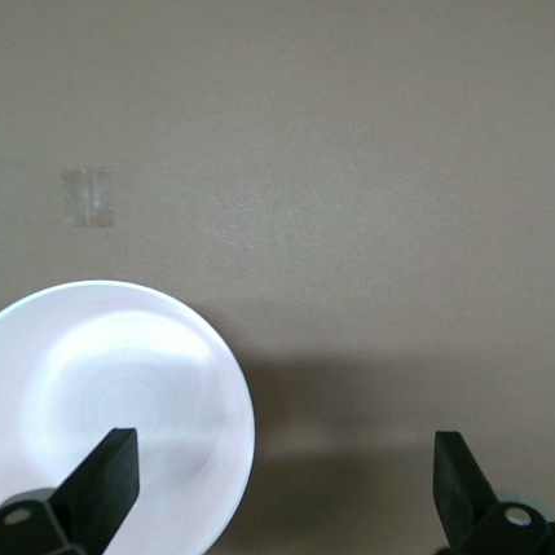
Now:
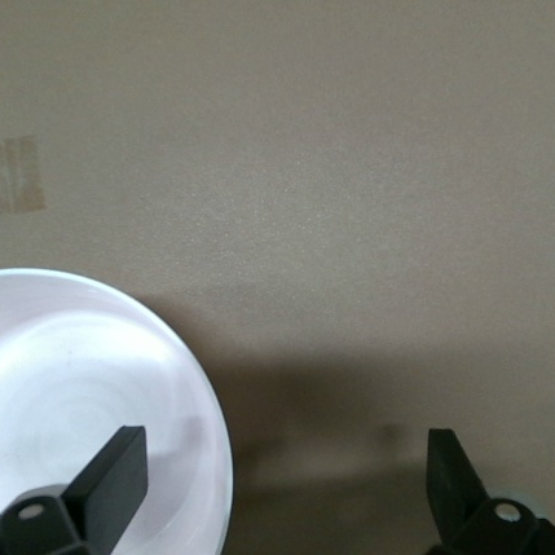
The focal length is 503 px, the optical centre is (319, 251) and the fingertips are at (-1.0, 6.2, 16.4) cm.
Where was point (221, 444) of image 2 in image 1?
[244, 421]
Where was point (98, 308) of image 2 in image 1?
[152, 309]
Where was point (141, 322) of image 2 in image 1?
[185, 322]
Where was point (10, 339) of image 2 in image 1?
[79, 329]
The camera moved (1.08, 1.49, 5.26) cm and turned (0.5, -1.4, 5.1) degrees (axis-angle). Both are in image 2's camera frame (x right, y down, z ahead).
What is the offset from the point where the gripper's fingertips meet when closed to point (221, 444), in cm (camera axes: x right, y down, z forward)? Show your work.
Same point in image 1: (244, 421)
Lens distortion: small
Without the rotation = (244, 421) rotated by (-0.5, 1.4, -5.1) degrees = (272, 431)
Parallax in x = 272 - 221 = 51 px
Pixels from centre = 272 - 319 = -47 px
Depth = (focal length * move right - pixels from centre * move ahead) / parallax = (503 * 1.08 - (-47) * 5.26) / 51 = (543.24 - (-247.22)) / 51 = 790.46 / 51 = 15.5 cm
Right of the camera = (x - centre x) * depth / focal length = (221 - 319) * 15.5 / 503 = -3.0 cm
Down from the camera = (y - centre y) * depth / focal length = (444 - 251) * 15.5 / 503 = 5.9 cm
Offset = (right, down, depth) - fingertips = (-3.0, 5.9, 15.5) - (-1.0, 6.2, 16.4) = (-2.0, -0.3, -0.9) cm
Between the fingers? maybe
